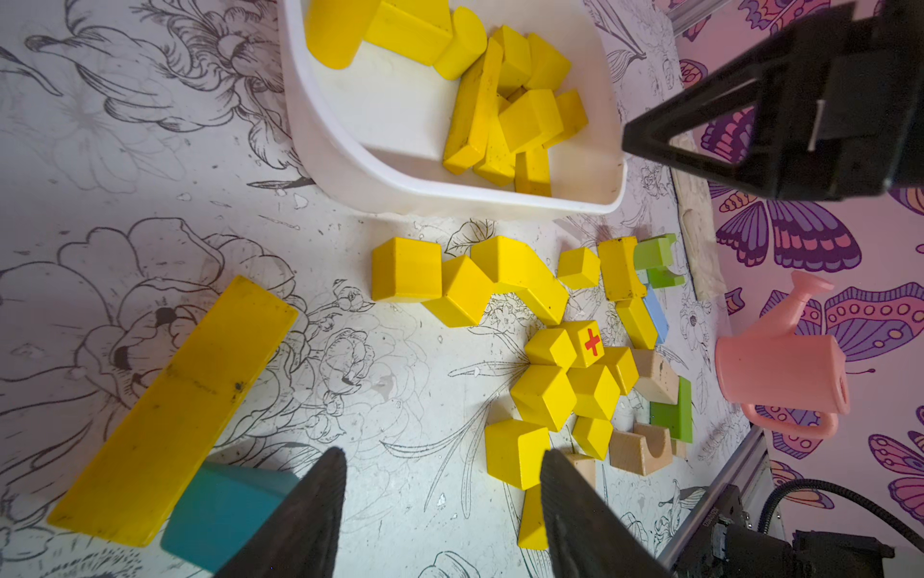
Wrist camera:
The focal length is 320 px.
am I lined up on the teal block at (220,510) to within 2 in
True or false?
False
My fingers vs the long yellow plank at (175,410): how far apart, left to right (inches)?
4.0 in to the left, approximately.
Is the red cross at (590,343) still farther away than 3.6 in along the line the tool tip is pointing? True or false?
True
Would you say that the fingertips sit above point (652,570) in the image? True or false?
True.
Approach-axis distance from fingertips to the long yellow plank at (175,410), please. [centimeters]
Close to 2.5 cm.
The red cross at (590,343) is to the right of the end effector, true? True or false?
True
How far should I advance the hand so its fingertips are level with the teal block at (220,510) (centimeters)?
Roughly 1.2 cm.
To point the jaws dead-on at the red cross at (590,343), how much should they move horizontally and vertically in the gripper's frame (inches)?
It's 4.5 in to the right and 2.6 in down in the gripper's frame.
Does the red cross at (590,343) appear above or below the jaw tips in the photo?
In the photo, the red cross at (590,343) is above the jaw tips.
